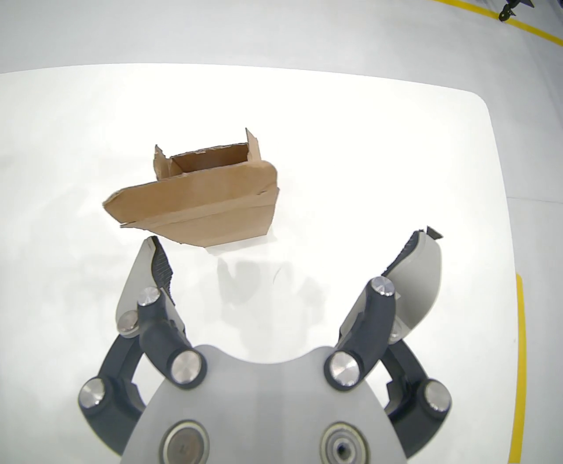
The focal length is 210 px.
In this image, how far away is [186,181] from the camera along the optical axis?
3.63 inches

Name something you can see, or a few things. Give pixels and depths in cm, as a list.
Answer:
- brown carton (206, 202): 10.4 cm

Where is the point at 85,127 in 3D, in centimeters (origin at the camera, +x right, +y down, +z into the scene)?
(-25.5, -13.4, 27.3)

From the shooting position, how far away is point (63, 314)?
0.24m

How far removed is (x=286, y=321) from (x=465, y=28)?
210.2 centimetres

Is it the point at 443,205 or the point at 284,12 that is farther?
the point at 284,12

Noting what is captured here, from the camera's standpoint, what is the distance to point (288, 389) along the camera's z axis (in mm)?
55

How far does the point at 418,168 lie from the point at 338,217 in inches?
5.72

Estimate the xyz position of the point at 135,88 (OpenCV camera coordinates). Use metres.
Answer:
(-0.192, -0.192, 0.284)

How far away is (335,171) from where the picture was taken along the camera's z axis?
0.28 meters

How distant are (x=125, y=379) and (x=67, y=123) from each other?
364 millimetres

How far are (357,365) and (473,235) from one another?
0.34 m

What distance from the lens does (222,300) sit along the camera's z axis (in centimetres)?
25.1

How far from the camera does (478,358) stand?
9.86 inches

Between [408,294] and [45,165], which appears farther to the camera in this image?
[45,165]

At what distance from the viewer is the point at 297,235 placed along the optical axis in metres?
0.27

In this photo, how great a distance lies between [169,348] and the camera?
66 millimetres

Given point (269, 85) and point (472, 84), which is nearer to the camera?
point (269, 85)
